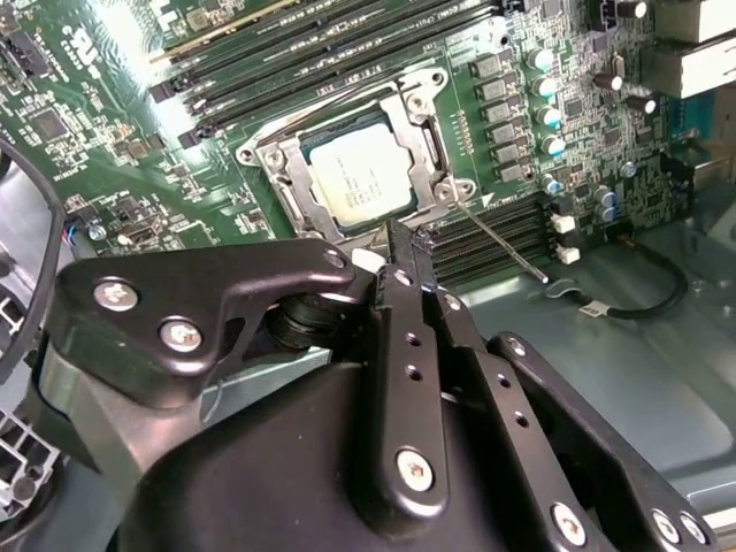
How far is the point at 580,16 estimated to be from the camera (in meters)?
0.194

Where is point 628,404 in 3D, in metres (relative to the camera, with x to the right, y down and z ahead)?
(0.106, 0.053, 0.183)

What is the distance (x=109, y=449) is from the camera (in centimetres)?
6.4

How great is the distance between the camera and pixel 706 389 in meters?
0.175

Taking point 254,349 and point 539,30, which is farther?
point 539,30

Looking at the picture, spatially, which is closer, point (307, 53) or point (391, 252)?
point (391, 252)

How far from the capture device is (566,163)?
9.01 inches

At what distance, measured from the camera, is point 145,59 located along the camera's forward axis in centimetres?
18.9

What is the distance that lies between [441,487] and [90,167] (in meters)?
0.219

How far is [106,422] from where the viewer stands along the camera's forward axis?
0.211 feet

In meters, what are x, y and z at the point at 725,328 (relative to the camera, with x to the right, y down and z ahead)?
(0.152, 0.023, 0.190)

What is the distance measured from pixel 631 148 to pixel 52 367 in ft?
0.831

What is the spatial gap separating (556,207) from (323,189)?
0.114 m

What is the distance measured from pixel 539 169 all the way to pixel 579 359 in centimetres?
9.5

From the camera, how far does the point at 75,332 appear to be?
0.064 m

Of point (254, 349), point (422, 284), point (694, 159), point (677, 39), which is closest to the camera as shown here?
point (254, 349)

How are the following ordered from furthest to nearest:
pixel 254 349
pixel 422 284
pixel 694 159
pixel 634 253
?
pixel 634 253 → pixel 694 159 → pixel 422 284 → pixel 254 349

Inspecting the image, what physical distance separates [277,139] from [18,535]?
0.234 m

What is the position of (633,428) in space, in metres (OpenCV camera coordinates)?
(0.104, 0.060, 0.175)

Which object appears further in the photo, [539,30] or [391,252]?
[539,30]

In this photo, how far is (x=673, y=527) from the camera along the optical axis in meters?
0.077

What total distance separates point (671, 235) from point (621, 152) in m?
0.057

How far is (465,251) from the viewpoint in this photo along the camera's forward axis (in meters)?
0.249
